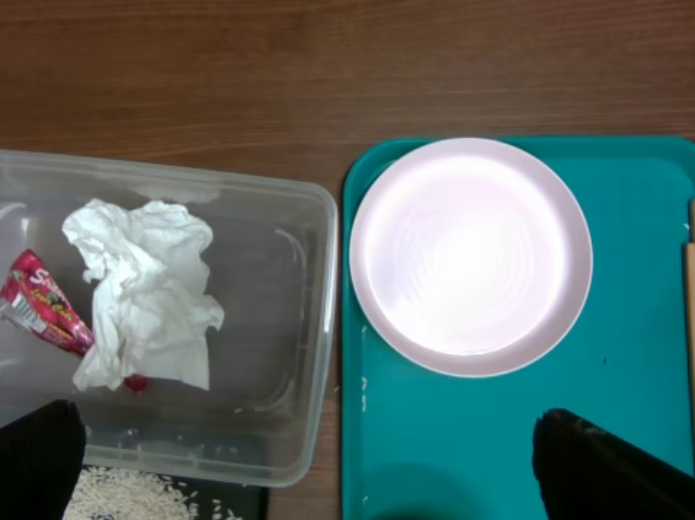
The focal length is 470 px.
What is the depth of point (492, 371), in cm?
36.3
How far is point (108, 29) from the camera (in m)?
0.421
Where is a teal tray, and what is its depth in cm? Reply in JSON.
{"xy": [436, 433], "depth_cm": 37.3}
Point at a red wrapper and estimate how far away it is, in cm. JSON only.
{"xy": [37, 308], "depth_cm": 35.2}
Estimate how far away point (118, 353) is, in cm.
32.7
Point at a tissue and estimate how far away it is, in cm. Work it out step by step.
Position in the image: (140, 244)
Opposite edges: (139, 209), (150, 376)
Apparent span = sqrt((150 - 139)**2 + (376 - 209)**2) = 167 px
Physical span ~ 12.6 cm
Distance = focal length * physical span / apparent span = 470 * 12.6 / 167 = 35.5 cm
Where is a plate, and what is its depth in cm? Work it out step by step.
Position in the image: (473, 256)
Opposite edges: (384, 171), (556, 343)
Apparent span = sqrt((556 - 384)**2 + (343 - 171)**2) = 243 px
Physical span ~ 18.8 cm
Distance = focal length * physical span / apparent span = 470 * 18.8 / 243 = 36.4 cm
